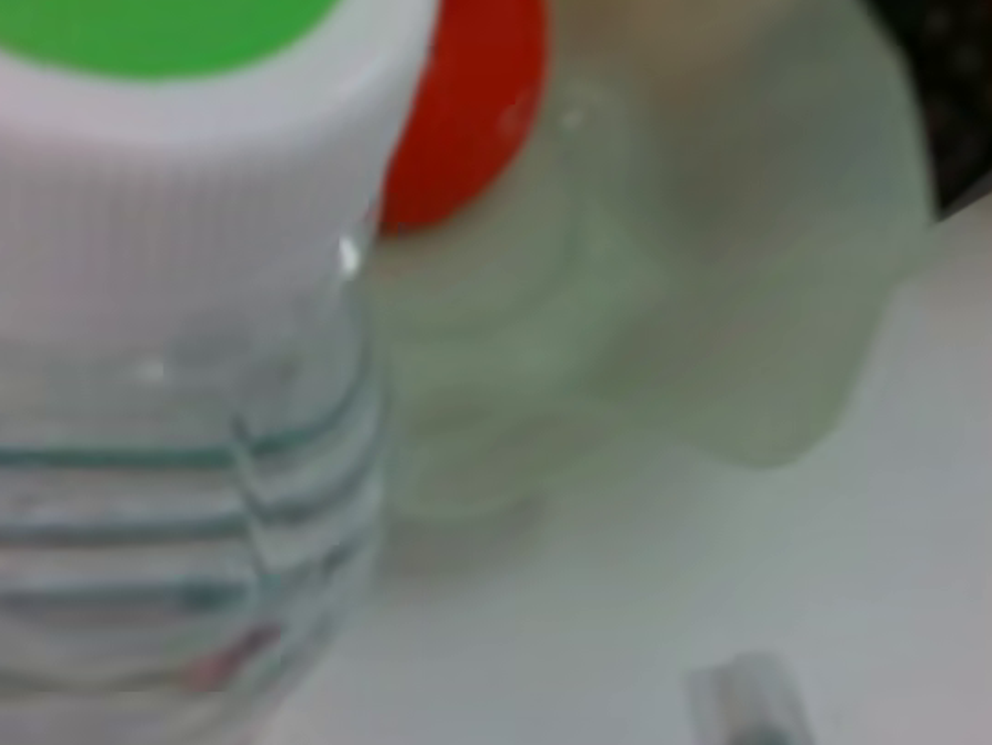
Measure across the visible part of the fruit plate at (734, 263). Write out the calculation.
Real span ≈ 12.7 cm
Opposite edges: (373, 271), (932, 201)
Span in pixels = sqrt((932 - 373)^2 + (271 - 201)^2) = 563 px
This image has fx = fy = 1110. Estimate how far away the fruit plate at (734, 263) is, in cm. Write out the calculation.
Depth = focal length * real span / span in pixels = 1110 * 12.7 / 563 = 25.0 cm
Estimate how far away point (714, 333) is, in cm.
26.1
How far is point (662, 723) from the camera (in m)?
0.241
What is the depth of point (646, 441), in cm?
26.9
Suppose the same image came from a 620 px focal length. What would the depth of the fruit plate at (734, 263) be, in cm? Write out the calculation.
Depth = focal length * real span / span in pixels = 620 * 12.7 / 563 = 14.0 cm
